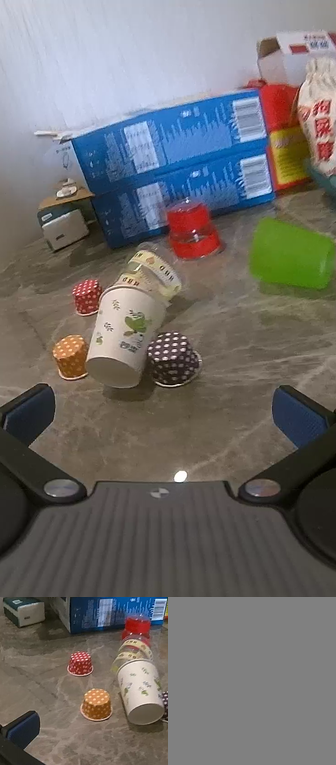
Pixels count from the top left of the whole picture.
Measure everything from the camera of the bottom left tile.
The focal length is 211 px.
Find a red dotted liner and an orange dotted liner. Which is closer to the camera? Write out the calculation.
Red dotted liner: pixel (80, 663), depth ≈ 38.1 cm
Orange dotted liner: pixel (96, 704), depth ≈ 29.0 cm
Comparison: 29.0 < 38.1
Closer to the camera: orange dotted liner
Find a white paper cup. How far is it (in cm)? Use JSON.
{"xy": [141, 690], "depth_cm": 28.1}
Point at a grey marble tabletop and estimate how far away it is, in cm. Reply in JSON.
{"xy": [22, 668], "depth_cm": 39.3}
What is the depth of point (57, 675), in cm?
38.4
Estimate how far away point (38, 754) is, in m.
0.240
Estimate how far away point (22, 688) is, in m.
0.344
